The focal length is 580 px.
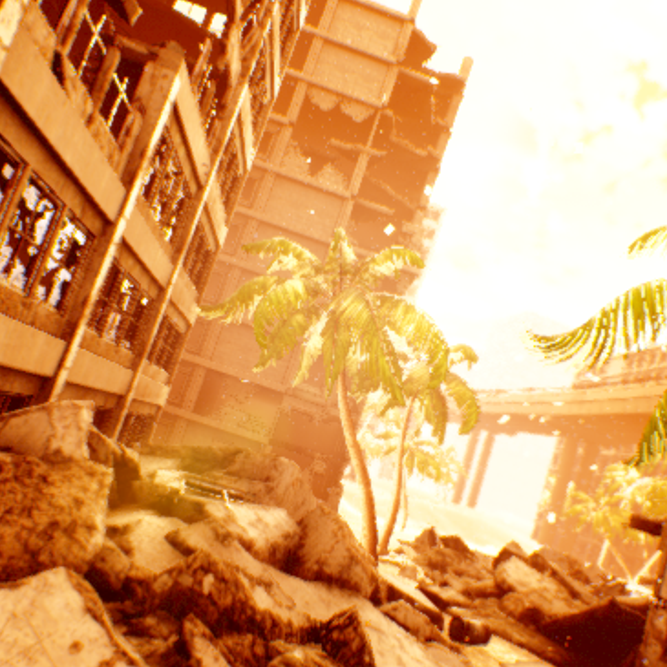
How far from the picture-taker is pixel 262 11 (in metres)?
17.3

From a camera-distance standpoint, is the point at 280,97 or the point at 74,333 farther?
the point at 280,97

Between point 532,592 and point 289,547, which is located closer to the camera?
point 289,547

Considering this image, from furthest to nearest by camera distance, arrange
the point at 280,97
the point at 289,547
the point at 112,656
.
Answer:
the point at 280,97
the point at 289,547
the point at 112,656

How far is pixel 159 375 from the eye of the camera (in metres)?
18.9

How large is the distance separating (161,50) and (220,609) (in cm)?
1046

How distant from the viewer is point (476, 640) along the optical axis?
1229 centimetres

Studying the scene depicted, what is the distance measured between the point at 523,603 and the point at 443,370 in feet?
23.7

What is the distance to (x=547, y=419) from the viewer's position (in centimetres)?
7148

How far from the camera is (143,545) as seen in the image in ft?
23.8

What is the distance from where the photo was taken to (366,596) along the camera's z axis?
1004cm

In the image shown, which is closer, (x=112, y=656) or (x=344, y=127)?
(x=112, y=656)

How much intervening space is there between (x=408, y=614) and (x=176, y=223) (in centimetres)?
1133

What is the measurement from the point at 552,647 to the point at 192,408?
23729 millimetres

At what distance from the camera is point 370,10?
38642 millimetres

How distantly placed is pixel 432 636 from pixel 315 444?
1305 inches

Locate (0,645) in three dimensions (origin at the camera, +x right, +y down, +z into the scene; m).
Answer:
(-2.46, 2.32, 4.19)

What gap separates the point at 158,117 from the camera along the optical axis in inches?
449

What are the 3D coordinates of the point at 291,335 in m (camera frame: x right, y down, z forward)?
(-1.36, 0.12, 18.97)

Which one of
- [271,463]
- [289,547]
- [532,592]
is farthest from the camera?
[532,592]

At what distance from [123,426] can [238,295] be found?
6.37 meters

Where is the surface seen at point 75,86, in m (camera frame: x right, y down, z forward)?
(-3.59, -3.40, 8.42)

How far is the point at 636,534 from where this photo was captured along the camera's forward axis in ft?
188
